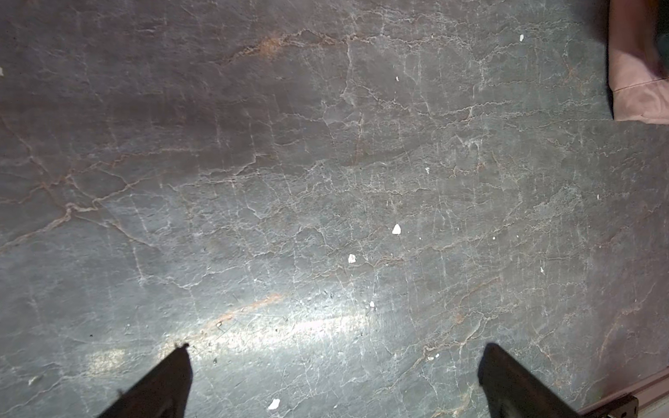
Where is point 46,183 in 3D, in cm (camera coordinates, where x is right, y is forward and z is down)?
(-15.7, 16.0, -1.3)

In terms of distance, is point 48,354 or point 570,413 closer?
point 570,413

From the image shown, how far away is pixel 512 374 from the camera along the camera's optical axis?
81 millimetres

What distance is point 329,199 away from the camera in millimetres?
229

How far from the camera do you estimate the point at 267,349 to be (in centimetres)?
22.0

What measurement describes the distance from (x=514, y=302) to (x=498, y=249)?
0.065 meters

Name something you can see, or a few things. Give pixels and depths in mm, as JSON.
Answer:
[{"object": "pink shorts", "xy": [634, 50], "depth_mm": 348}]

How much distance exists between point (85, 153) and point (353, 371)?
23.8cm

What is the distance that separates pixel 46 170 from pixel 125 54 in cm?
7.4

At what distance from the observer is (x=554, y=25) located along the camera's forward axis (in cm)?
32.3

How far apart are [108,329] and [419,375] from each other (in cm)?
25.3

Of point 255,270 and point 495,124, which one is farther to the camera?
point 495,124

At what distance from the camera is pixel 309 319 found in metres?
0.232

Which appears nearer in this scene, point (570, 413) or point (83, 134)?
point (570, 413)

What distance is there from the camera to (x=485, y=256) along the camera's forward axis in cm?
30.7

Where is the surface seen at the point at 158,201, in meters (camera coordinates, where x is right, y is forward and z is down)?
(-0.109, 0.183, -0.005)

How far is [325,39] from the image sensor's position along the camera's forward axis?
0.710 feet

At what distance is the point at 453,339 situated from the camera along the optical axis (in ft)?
0.976
